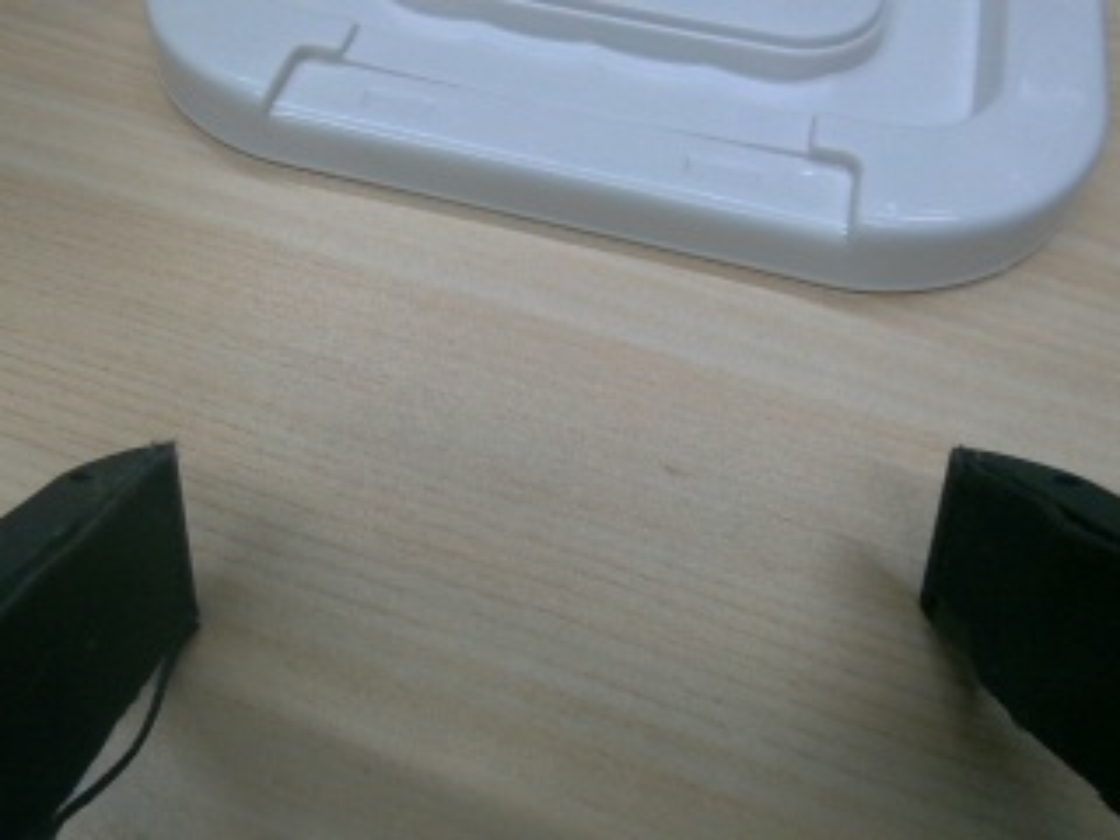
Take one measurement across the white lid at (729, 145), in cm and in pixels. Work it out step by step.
True size ≈ 14.0 cm
Edges: (232, 145), (1100, 145)
Size in the image = 1100 - 232 = 868 px
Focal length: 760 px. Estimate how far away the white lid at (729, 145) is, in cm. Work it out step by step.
Distance = focal length * true size / size in the image = 760 * 14.0 / 868 = 12.3 cm
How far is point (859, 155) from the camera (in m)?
0.116
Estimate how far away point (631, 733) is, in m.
0.089
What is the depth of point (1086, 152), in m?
0.117
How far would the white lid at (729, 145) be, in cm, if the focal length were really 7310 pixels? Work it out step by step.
Distance = focal length * true size / size in the image = 7310 * 14.0 / 868 = 117.9 cm
